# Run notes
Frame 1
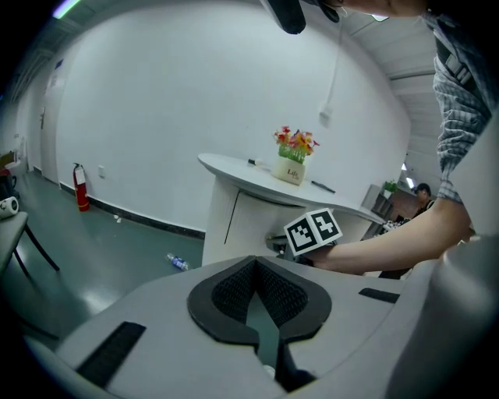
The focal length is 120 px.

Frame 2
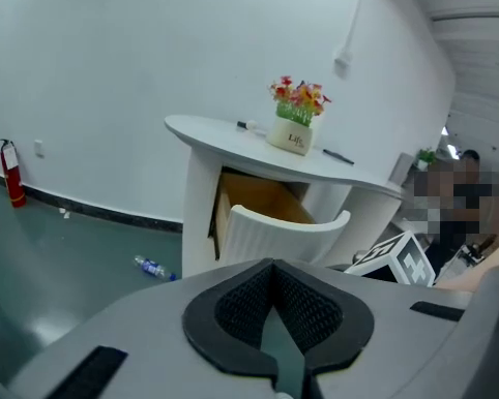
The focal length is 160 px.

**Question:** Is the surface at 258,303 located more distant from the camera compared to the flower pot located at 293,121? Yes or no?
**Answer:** no

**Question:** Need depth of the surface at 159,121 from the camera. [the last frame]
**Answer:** 26 inches

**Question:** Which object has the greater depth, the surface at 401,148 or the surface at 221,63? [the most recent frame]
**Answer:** the surface at 401,148

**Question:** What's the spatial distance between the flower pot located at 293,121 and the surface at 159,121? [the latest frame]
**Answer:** 26 inches

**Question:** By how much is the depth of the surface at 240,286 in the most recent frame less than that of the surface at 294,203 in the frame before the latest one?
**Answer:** 7 inches

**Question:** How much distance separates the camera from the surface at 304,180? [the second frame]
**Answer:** 10 inches

